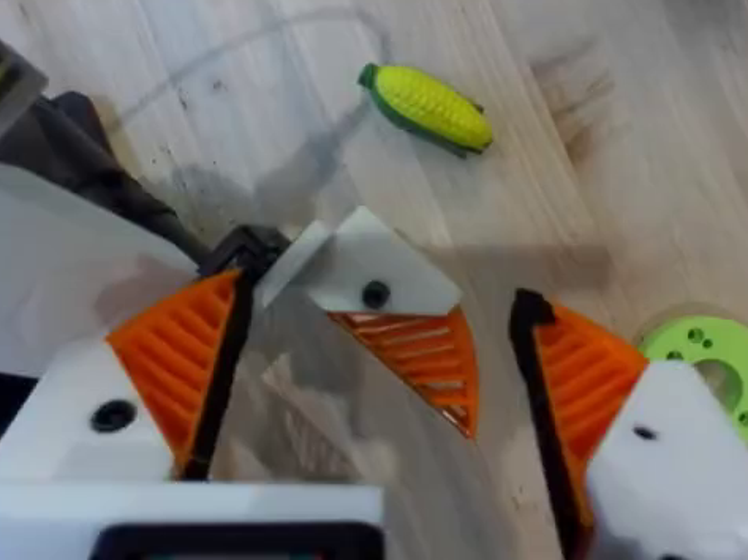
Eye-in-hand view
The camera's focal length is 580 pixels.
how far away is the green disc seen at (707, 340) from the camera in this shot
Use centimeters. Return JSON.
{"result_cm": 36.0}
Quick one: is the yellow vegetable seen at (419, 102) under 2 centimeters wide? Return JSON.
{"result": false}
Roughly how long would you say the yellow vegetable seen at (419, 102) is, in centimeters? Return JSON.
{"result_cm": 9.3}
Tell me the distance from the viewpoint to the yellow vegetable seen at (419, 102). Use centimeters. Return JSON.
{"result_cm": 36.1}
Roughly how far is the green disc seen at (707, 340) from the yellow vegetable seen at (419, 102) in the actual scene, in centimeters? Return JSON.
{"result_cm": 23.3}
